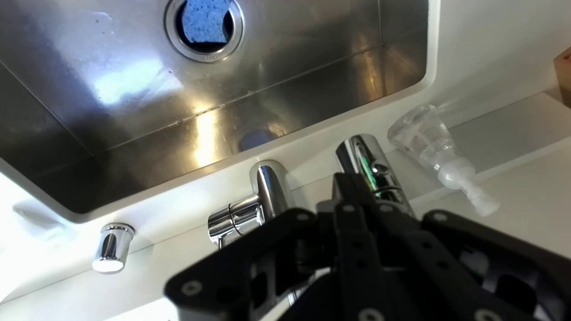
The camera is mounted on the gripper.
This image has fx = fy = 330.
Seen from the camera, the small chrome cap lies at a depth of 47cm.
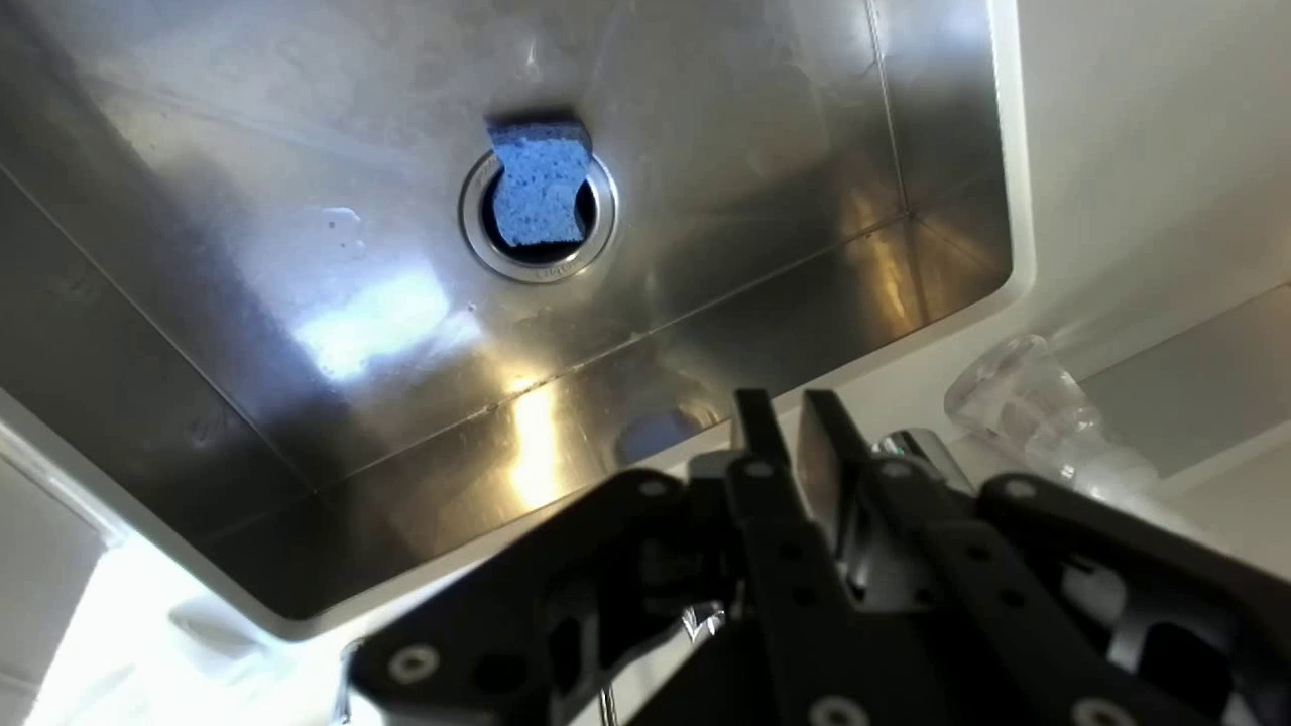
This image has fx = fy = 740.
Seen from the camera, the blue sponge lies at a depth of 55cm.
